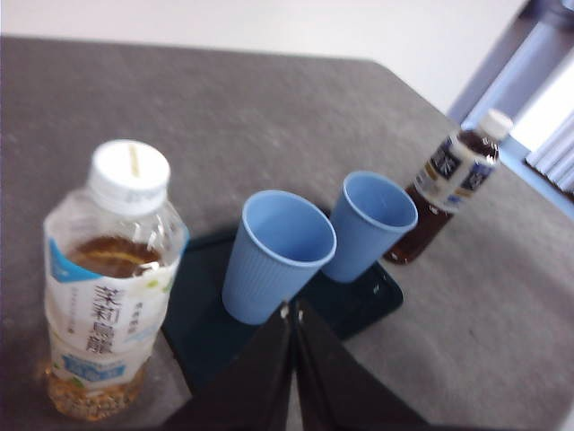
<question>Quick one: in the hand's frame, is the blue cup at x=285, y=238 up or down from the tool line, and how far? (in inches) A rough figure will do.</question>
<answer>The gripper should go 3 inches down.</answer>
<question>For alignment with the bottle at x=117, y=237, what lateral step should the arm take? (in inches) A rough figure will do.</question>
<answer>3 inches to the left.</answer>
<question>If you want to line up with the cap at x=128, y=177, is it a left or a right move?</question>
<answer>Left, that's it.</answer>
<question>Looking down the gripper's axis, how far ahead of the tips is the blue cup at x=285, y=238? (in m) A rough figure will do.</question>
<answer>Estimated 0.25 meters.</answer>
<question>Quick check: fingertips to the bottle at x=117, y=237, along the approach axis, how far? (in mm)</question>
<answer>Roughly 59 millimeters.</answer>
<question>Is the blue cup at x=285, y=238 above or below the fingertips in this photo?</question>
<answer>The blue cup at x=285, y=238 appears above the fingertips in the photo.</answer>
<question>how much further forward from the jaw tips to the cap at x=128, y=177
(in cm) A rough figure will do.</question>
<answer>6 centimeters ahead.</answer>
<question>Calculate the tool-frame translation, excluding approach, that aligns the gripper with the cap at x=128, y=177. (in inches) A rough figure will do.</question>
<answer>Move 3 inches to the left and 1 inch up.</answer>
